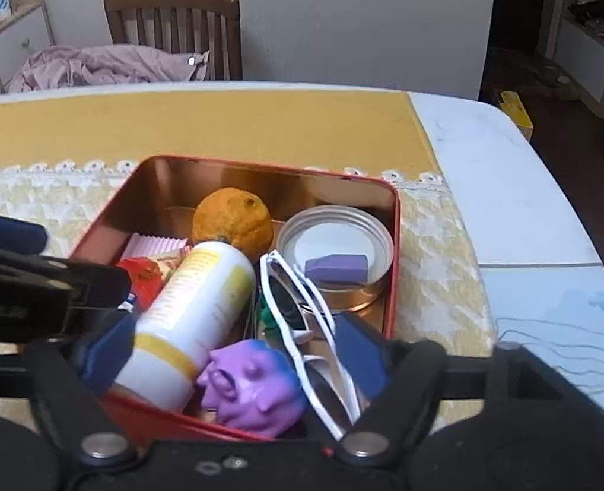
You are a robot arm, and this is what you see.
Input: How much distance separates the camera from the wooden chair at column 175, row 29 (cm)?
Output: 105.2 cm
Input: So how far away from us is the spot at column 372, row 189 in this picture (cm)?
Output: 29.4 cm
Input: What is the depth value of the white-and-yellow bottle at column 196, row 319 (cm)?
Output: 22.6 cm
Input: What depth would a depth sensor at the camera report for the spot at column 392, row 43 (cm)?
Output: 113.8 cm
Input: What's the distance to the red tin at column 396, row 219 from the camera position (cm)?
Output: 26.2 cm
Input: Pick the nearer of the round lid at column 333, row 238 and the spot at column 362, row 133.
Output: the round lid at column 333, row 238
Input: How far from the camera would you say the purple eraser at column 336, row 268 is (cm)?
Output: 25.8 cm
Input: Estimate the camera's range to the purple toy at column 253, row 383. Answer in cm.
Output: 19.6 cm
